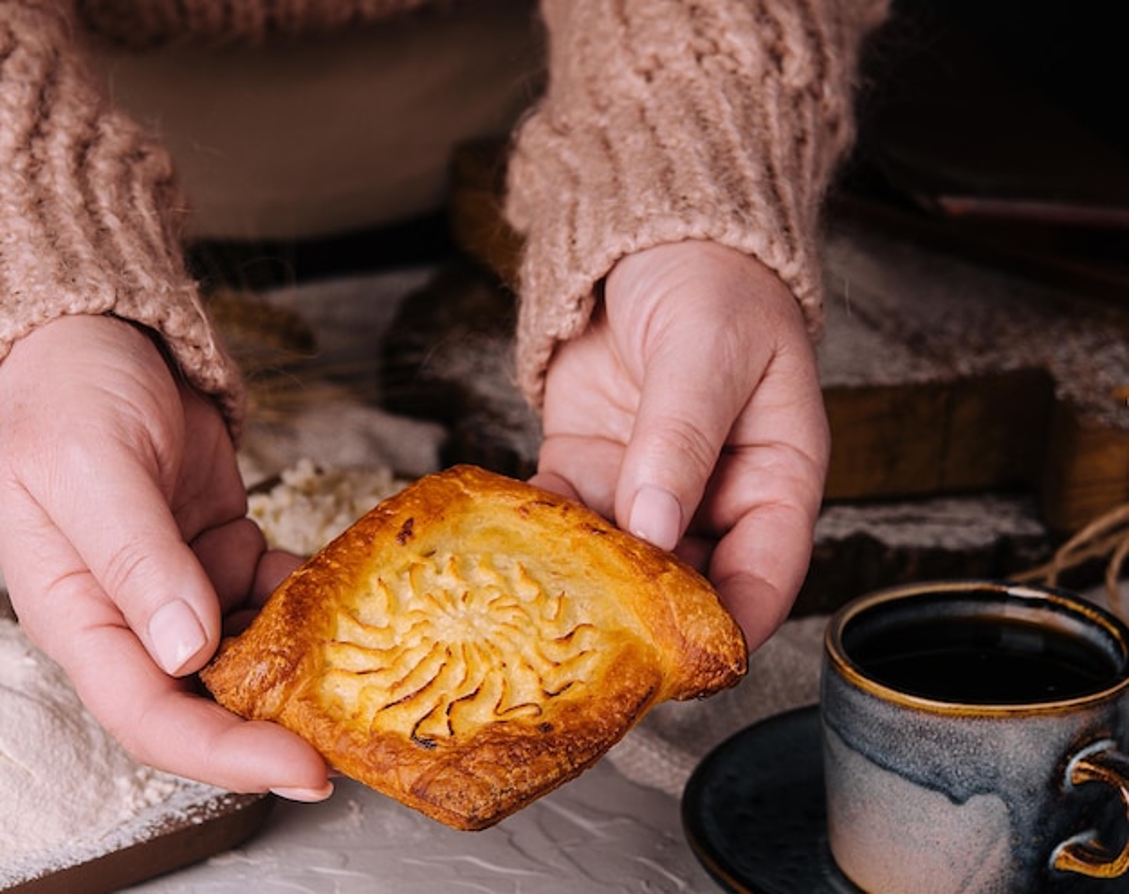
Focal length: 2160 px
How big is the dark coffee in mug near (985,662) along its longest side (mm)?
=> 68 mm
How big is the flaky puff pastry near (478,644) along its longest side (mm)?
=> 130 mm
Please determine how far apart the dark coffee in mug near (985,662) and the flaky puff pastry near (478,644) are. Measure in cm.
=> 13.0 cm
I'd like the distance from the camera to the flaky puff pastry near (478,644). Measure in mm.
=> 524 mm
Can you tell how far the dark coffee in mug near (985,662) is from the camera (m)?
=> 0.548 m
